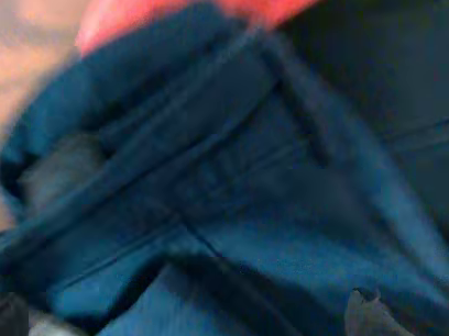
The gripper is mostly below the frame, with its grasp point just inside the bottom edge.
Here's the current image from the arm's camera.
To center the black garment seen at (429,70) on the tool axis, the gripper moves 10.8 cm right and 5.4 cm up.
